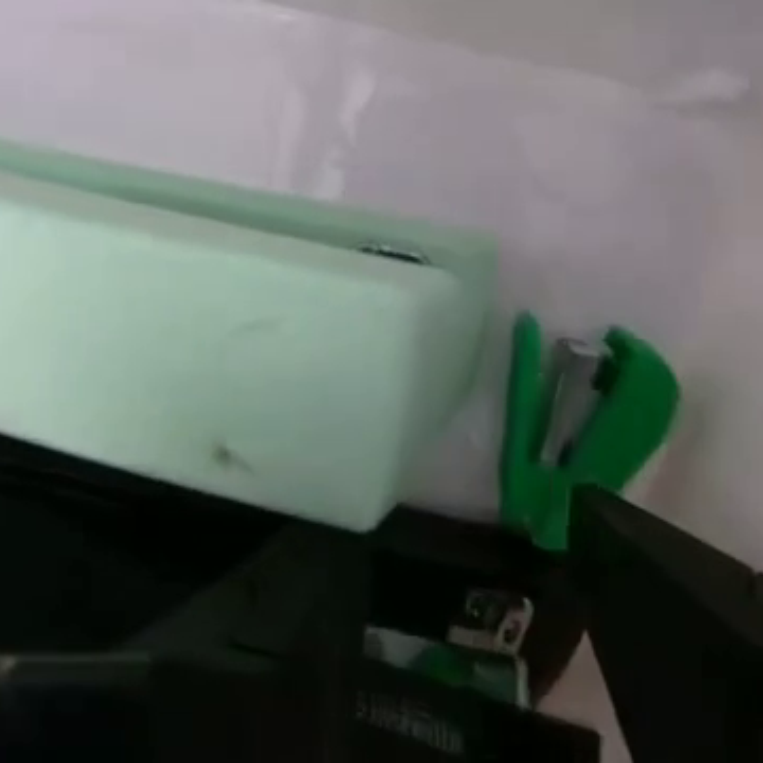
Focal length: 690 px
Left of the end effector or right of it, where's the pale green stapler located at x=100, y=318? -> Left, that's it.
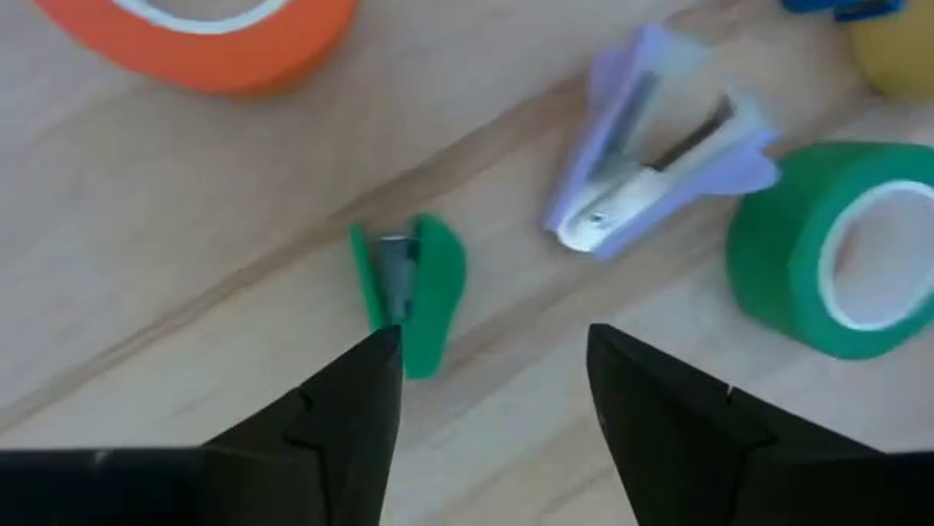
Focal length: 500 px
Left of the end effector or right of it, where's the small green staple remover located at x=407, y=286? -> Left, that's it.
